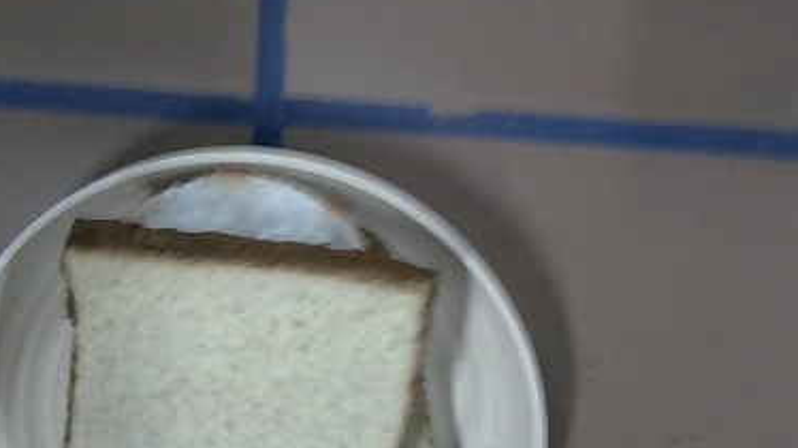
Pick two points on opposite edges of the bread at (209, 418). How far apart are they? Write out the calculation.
Physical size ~ 10.1 cm
Edges: (72, 399), (399, 446)
Size in pixels = sqrt((399 - 72)**2 + (446 - 399)**2) = 330 px
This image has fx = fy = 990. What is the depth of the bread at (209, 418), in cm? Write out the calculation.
Distance = focal length * physical size / size in pixels = 990 * 10.1 / 330 = 30.3 cm
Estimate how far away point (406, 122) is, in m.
0.337
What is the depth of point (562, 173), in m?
0.341
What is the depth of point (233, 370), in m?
0.303
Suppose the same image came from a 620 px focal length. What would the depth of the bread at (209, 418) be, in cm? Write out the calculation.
Distance = focal length * physical size / size in pixels = 620 * 10.1 / 330 = 19.0 cm
